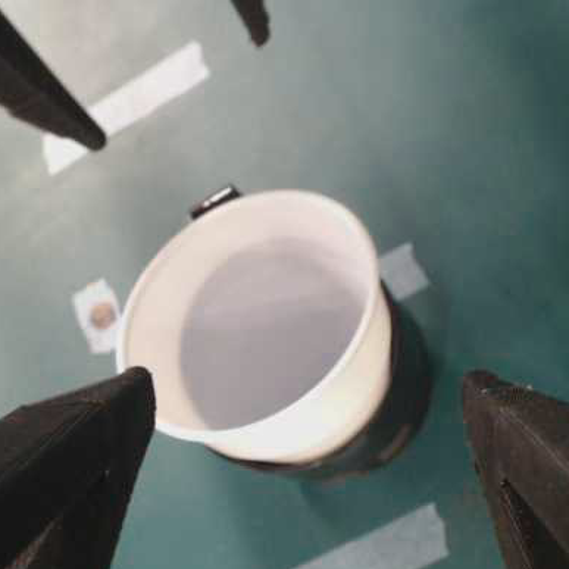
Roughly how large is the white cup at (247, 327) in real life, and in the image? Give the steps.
Physical span ≈ 7.8 cm
Edges: (121, 327), (390, 327)
Span in pixels = 390 - 121 = 269 px
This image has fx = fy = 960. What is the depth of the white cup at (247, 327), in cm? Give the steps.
Depth = focal length · physical span / span in pixels = 960 · 7.8 / 269 = 27.8 cm
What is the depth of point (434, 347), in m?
0.34
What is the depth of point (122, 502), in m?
0.14
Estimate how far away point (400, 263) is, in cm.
34.9
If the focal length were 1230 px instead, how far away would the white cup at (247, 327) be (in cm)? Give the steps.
Depth = focal length · physical span / span in pixels = 1230 · 7.8 / 269 = 35.7 cm
